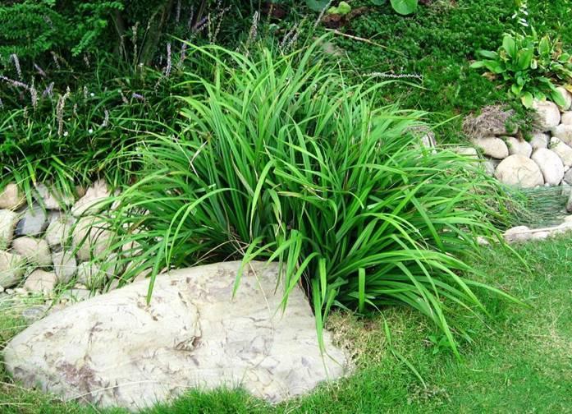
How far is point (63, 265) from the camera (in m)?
5.125
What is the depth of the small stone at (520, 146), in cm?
613.3
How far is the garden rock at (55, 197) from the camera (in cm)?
531.2
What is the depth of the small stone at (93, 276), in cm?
489.3
